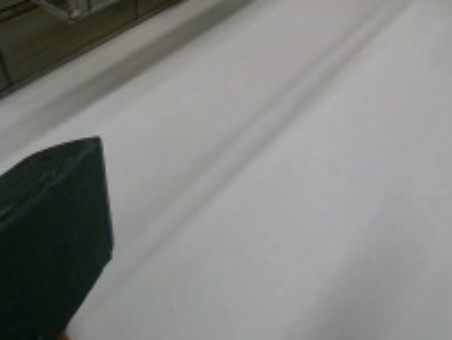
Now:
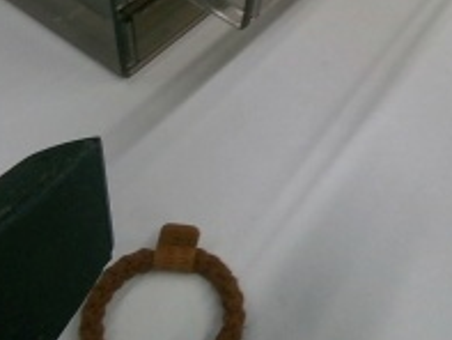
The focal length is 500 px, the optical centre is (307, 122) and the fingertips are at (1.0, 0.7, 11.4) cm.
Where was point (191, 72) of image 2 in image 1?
[73, 96]
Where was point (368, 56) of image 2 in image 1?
[279, 84]
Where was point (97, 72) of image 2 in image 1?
out of view
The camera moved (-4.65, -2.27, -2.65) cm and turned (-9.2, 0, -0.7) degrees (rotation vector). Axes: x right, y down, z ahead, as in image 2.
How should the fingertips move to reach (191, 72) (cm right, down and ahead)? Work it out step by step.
In image 1: (73, 96)
Lens distortion: small
Without the rotation = (73, 96) rotated by (9.2, 0, 0.7) degrees = (69, 11)
Parallax in x = 69 - 191 = -122 px
Pixels from centre = 69 - 307 = -238 px
Depth = (focal length * move right - pixels from centre * move ahead) / parallax = (500 * (-4.65) - (-238) * (-2.65)) / (-122) = (-2325 - 630.7) / (-122) = -2955.7 / (-122) = 24.2 cm
Right of the camera = (x - centre x) * depth / focal length = (191 - 307) * 24.2 / 500 = -5.6 cm
Down from the camera = (y - centre y) * depth / focal length = (72 - 122) * 24.2 / 500 = -2.4 cm
Offset = (right, down, depth) - fingertips = (-5.6, -2.4, 24.2) - (1.0, 0.7, 11.4) = (-6.6, -3.1, 12.8) cm
Between the fingers? no
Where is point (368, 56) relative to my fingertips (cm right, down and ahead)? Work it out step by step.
In image 1: (279, 84)
Lens distortion: small
Without the rotation = (279, 84) rotated by (9.2, 0, 0.7) degrees = (279, 1)
Parallax in x = 279 - 368 = -89 px
Pixels from centre = 279 - 307 = -28 px
Depth = (focal length * move right - pixels from centre * move ahead) / parallax = (500 * (-4.65) - (-28) * (-2.65)) / (-89) = (-2325 - 74.2) / (-89) = -2399.2 / (-89) = 27.0 cm
Right of the camera = (x - centre x) * depth / focal length = (368 - 307) * 27.0 / 500 = 3.3 cm
Down from the camera = (y - centre y) * depth / focal length = (56 - 122) * 27.0 / 500 = -3.6 cm
Offset = (right, down, depth) - fingertips = (3.3, -3.6, 27.0) - (1.0, 0.7, 11.4) = (2.3, -4.3, 15.6) cm
Between the fingers? no
